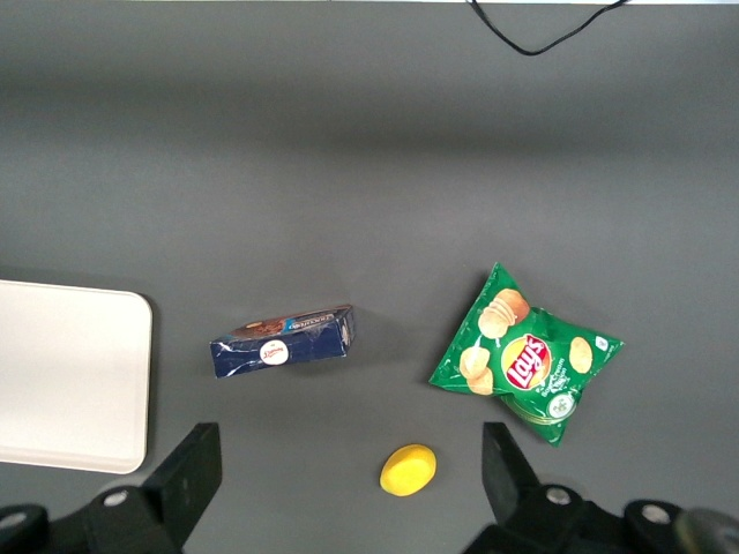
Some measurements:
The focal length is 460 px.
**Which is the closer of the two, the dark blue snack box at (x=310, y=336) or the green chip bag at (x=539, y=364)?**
The dark blue snack box.

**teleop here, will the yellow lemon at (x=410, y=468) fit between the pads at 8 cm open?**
Yes.

